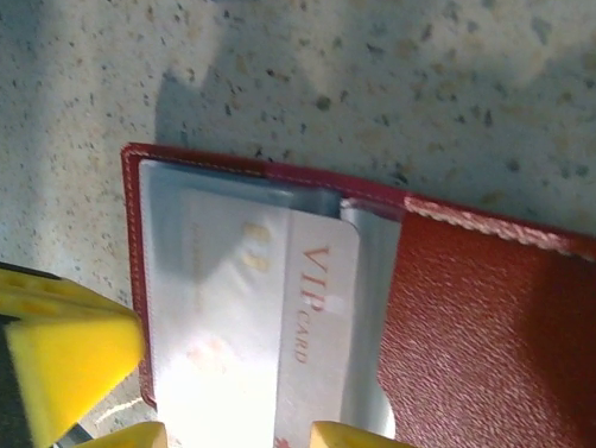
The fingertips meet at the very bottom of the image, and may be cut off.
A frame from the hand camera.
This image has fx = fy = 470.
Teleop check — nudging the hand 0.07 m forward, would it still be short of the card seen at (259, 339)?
no
